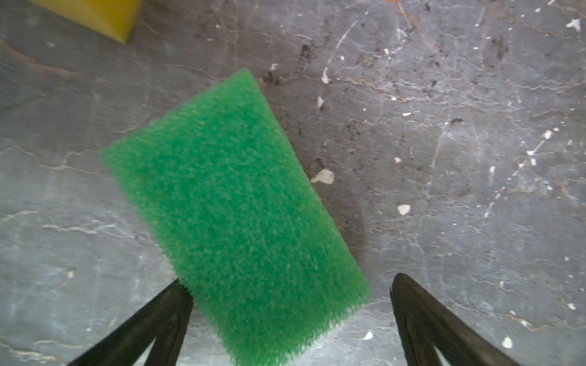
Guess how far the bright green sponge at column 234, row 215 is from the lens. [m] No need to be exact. Looks like 0.09 m.
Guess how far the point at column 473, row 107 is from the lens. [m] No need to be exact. Looks like 0.13 m.
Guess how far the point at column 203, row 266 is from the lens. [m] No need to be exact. Looks like 0.09 m.
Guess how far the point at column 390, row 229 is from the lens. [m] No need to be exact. Looks like 0.12 m.
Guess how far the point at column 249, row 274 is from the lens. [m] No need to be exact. Looks like 0.09 m.
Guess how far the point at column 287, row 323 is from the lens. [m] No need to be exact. Looks like 0.09 m.
